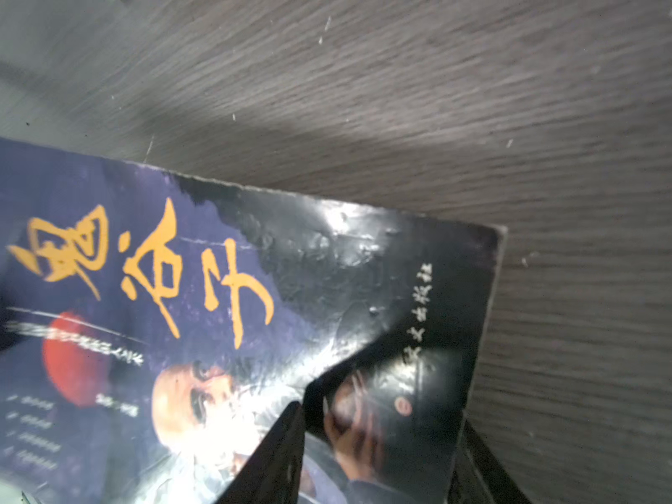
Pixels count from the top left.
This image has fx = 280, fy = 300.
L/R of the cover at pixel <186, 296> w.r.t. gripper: left
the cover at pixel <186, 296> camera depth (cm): 10.5
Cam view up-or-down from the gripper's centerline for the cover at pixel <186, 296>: up
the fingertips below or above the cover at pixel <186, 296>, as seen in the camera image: below
